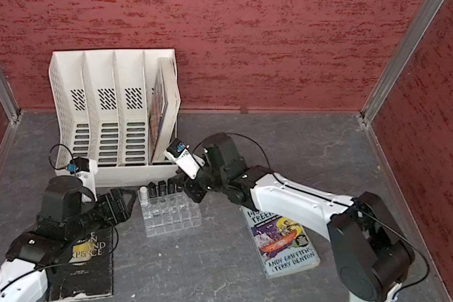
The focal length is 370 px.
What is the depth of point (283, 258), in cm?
89.2
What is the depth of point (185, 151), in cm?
80.5
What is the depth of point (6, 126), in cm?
125.4
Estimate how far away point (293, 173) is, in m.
1.08
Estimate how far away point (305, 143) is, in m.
1.16
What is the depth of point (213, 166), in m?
0.77
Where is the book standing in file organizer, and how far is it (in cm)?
(164, 91), 93.8 cm
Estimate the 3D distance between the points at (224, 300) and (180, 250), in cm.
15.8
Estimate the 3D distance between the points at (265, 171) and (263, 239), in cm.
29.7
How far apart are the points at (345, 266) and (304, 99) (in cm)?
80.3
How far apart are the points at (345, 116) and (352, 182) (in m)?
0.26
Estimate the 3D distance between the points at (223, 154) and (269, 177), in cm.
10.2
